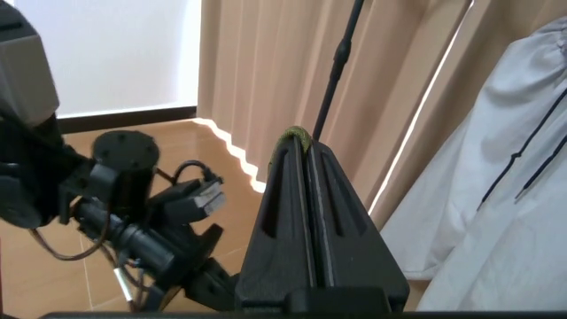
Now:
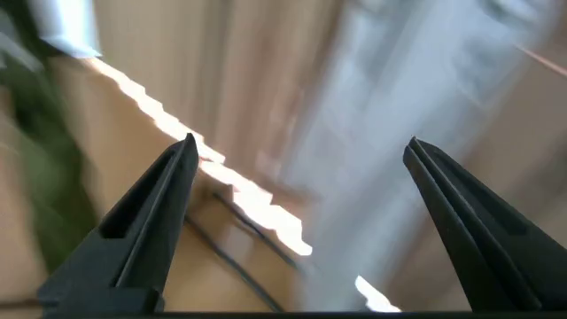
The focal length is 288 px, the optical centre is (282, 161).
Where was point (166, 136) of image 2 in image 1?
[257, 194]
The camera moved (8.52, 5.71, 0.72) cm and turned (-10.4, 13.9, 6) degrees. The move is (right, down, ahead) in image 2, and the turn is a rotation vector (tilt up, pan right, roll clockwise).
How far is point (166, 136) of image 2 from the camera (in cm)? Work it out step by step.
In image 1: (257, 194)
Lens distortion: small
Corrected for the turn = (257, 194) rotated by (10.4, -13.9, -6) degrees = (185, 148)
Parallax in x = 185 - 166 = 19 px
Pixels from centre = 185 - 282 = -97 px
Depth = (focal length × move right - pixels from centre × move ahead) / parallax = (288 × 8.52 - (-97) × 0.72) / 19 = (2453.76 - (-69.84)) / 19 = 2523.6 / 19 = 132.8 cm
